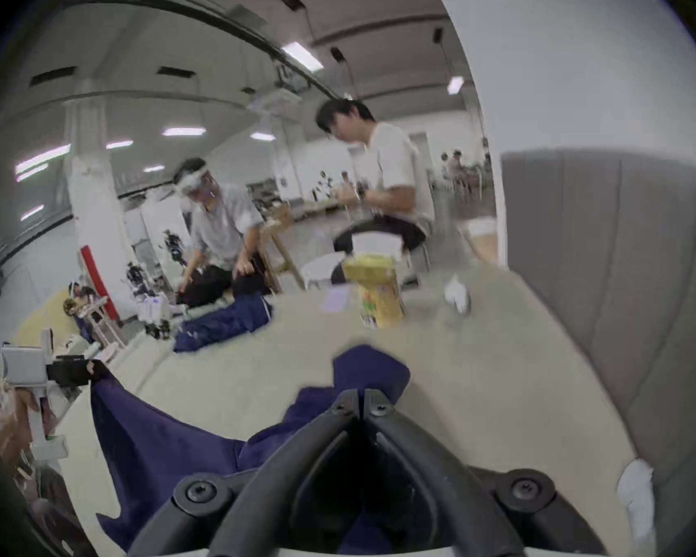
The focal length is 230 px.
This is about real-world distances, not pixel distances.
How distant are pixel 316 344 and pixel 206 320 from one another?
0.478 metres

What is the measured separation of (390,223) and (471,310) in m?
0.607

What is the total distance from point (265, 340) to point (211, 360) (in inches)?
7.71

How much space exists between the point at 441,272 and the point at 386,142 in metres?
0.596

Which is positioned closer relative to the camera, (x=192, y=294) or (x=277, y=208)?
(x=192, y=294)

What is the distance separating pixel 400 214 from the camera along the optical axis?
0.997 meters

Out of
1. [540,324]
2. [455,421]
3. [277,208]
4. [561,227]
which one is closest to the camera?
[455,421]

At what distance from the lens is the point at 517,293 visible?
0.539 meters

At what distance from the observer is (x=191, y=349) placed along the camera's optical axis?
0.706 metres

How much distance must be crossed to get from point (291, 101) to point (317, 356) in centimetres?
619.3

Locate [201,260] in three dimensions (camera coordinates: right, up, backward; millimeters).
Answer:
(-958, 131, -1345)

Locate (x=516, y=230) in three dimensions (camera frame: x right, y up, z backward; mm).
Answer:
(504, 152, -575)

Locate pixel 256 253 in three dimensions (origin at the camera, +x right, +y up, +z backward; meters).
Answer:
(-0.545, 0.151, -1.334)

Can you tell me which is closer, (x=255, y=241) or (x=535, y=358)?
(x=535, y=358)

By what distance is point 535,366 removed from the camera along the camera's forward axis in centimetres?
32.4

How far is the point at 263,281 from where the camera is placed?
1.316m

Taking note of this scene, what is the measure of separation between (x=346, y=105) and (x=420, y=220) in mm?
642

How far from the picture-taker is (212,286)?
4.243 ft

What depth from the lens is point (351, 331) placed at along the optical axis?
1.977ft

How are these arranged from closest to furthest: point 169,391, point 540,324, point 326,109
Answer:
point 540,324 → point 169,391 → point 326,109

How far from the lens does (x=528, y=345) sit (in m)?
0.374

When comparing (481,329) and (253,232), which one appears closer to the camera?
(481,329)

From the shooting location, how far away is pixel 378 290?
0.572m
